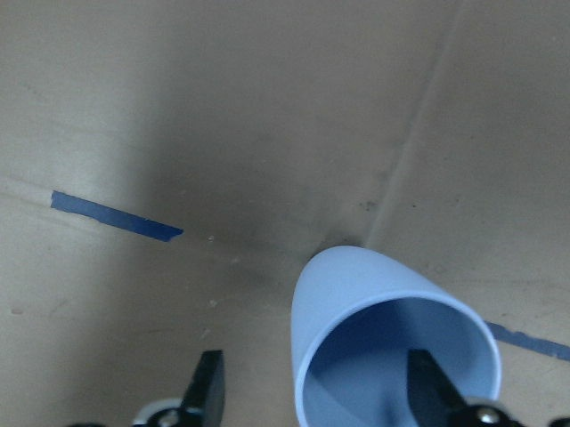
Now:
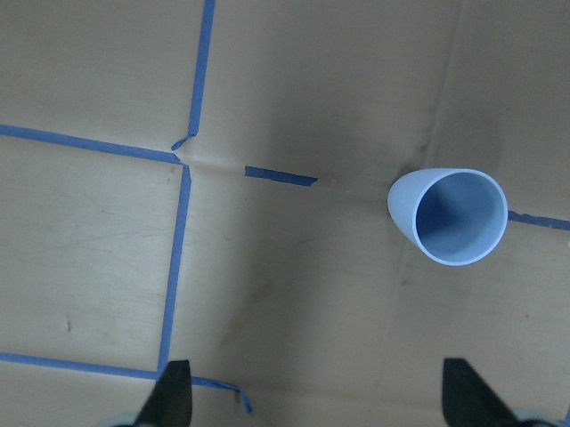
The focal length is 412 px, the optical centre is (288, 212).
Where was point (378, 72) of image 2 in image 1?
[310, 62]
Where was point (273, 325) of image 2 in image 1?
out of view
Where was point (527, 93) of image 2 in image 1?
[557, 141]
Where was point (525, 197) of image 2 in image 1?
[523, 306]
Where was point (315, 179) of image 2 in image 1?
[179, 231]
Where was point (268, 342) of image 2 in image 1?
out of view
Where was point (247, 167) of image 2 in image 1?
[56, 194]
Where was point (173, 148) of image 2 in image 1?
out of view
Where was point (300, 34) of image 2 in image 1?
out of view
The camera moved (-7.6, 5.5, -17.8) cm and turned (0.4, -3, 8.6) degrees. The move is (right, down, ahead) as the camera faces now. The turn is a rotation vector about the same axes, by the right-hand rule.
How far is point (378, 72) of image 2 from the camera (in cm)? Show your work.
In image 1: (310, 62)
Lens distortion: small
Without the rotation = (310, 62) rotated by (-0.4, 3, -8.6) degrees = (309, 62)
Disparity in x = 309 - 378 = -69 px
Pixels from centre = 309 - 288 = 21 px
Depth = (focal length · move right - pixels from centre · move ahead) / disparity = (412 · (-7.6) - 21 · (-17.8)) / (-69) = (-3131.2 - (-373.8)) / (-69) = -2757.4 / (-69) = 40.0 cm
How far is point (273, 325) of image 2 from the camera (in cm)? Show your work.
In image 1: out of view, so can't triangulate
Depth by eye ≈ 44.9 cm
